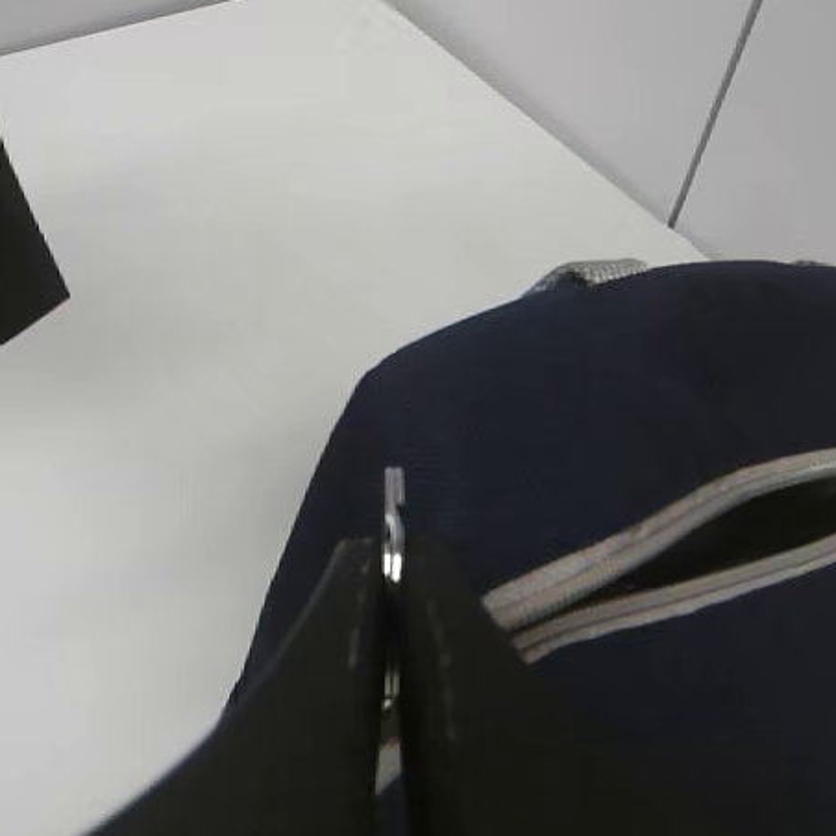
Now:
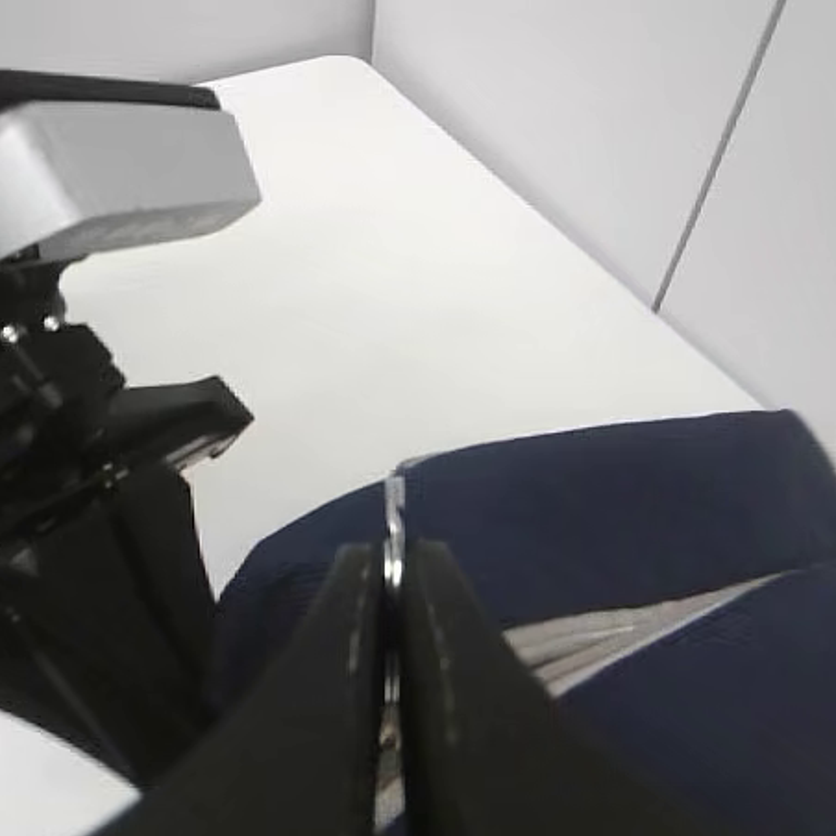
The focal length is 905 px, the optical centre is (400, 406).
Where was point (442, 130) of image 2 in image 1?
[446, 49]
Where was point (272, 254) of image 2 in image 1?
[272, 179]
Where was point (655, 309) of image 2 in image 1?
[672, 224]
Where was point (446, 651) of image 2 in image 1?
on the gripper
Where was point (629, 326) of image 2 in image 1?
[646, 240]
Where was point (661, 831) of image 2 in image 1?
on the gripper
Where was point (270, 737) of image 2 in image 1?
on the gripper
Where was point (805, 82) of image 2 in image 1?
out of view
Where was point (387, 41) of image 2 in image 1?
out of view
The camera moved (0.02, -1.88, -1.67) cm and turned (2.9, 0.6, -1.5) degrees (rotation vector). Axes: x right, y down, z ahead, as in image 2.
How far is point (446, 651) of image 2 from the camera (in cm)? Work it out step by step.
In image 1: it moves with the camera, so can't triangulate
Estimated depth ≈ 8.8 cm
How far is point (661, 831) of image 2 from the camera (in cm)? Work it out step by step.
In image 1: it moves with the camera, so can't triangulate
Estimated depth ≈ 6.0 cm
